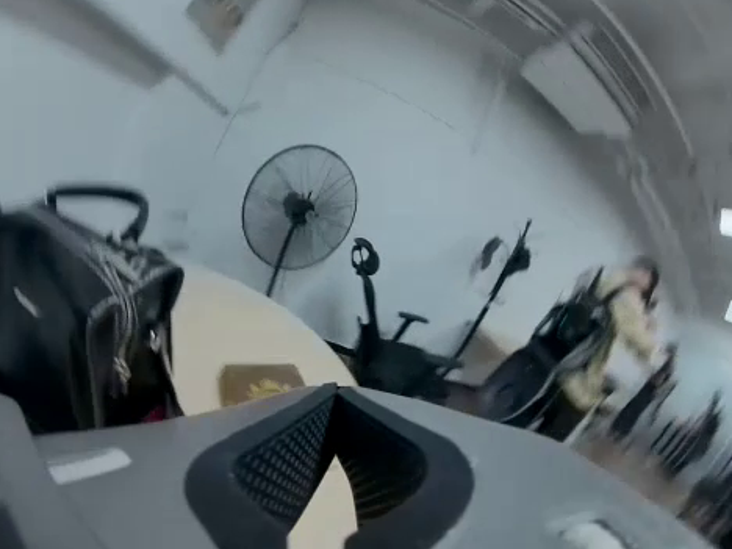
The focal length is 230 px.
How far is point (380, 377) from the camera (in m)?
1.22
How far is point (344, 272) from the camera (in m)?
1.85
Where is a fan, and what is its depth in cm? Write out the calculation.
Position in the image: (301, 200)
Edge pixels: (263, 164), (324, 257)
Size in the image = √((324 - 263)² + (257 - 164)²) = 111 px
Real size ≈ 69.0 cm
Distance = focal length × real size / size in the image = 230 × 69.0 / 111 = 143.0 cm
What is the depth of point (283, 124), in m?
1.55
